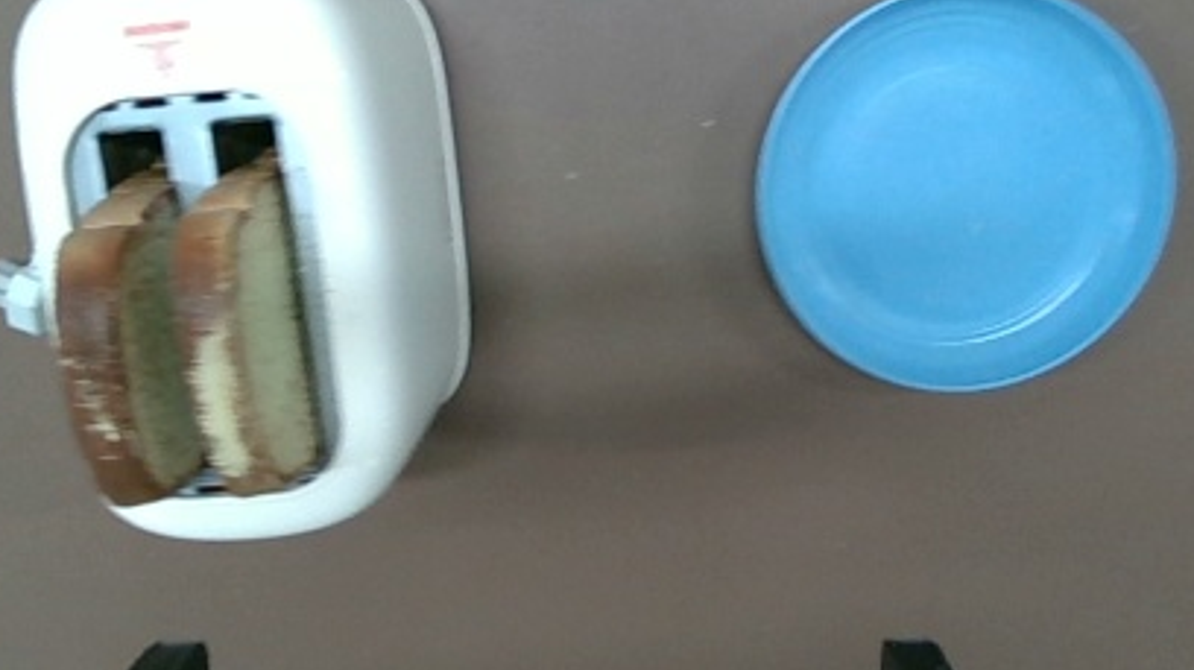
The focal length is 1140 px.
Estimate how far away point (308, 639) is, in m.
0.616
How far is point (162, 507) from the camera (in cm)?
43.1
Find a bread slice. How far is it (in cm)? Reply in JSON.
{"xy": [121, 355], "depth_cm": 35.9}
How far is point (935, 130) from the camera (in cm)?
55.4
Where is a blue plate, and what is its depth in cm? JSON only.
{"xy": [967, 182], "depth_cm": 55.8}
